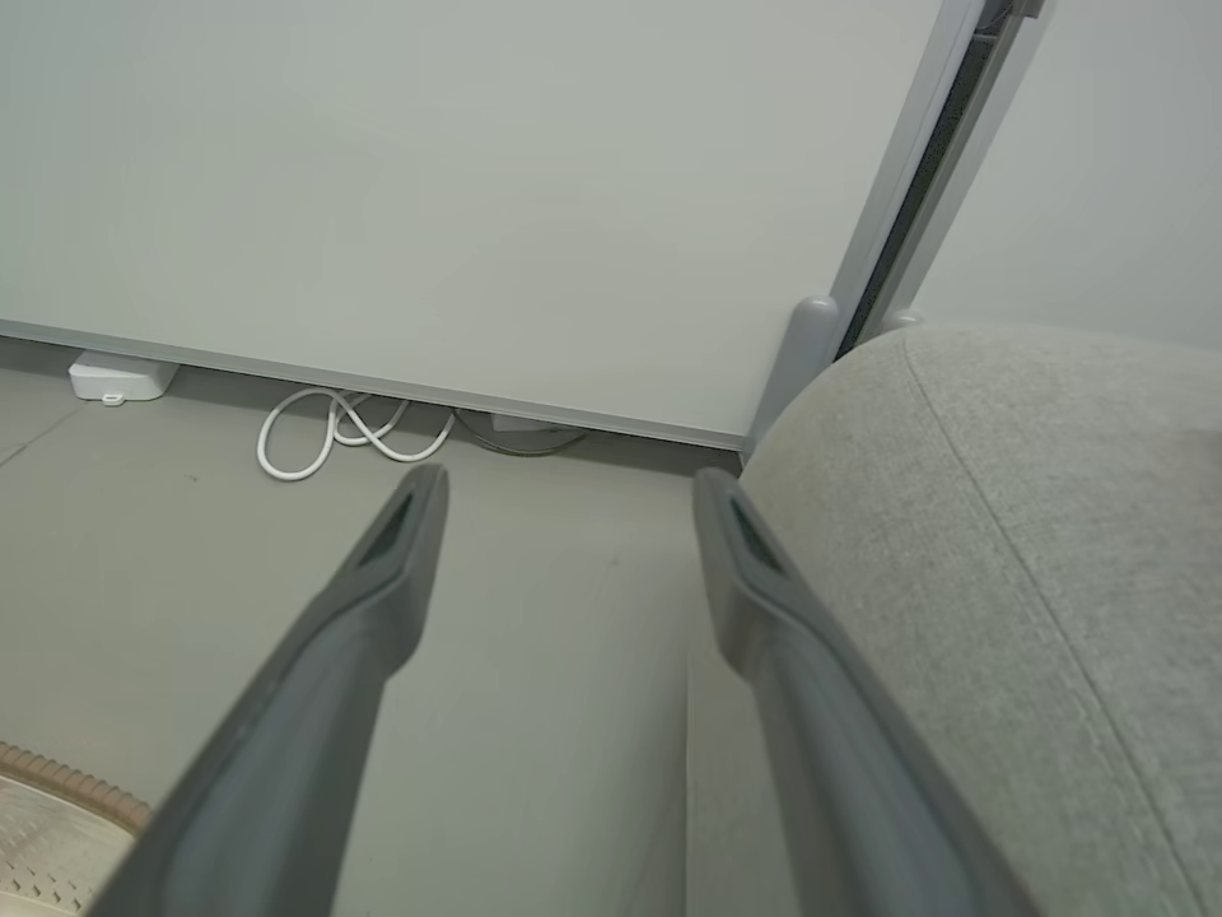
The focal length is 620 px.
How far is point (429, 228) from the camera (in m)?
0.55
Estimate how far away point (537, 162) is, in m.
0.50
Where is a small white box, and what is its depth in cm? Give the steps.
Position in the image: (113, 380)
Edge pixels: (69, 373), (165, 387)
Span in pixels = √((165 - 69)² + (387 - 373)²) = 97 px
True span ≈ 9.9 cm
Distance = focal length × true span / span in pixels = 620 × 9.9 / 97 = 63.3 cm
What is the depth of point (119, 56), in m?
0.48
